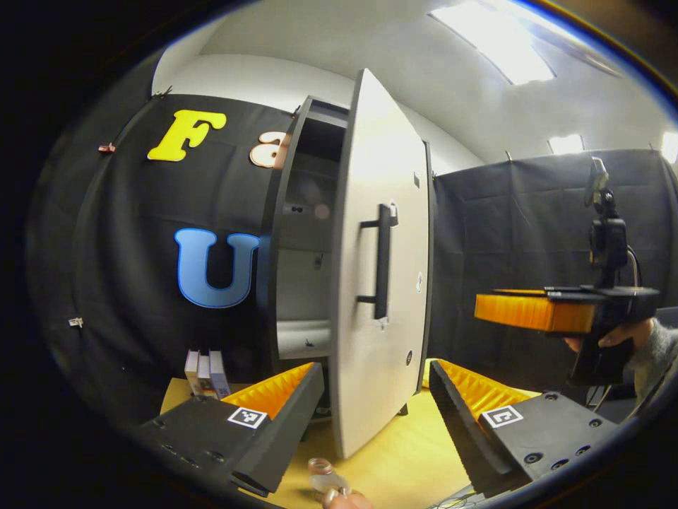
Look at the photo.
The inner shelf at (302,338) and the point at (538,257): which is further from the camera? the point at (538,257)
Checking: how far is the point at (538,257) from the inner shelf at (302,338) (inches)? 47.8 inches
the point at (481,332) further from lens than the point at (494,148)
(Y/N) N
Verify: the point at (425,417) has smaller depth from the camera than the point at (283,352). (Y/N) N
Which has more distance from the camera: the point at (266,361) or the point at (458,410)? the point at (266,361)
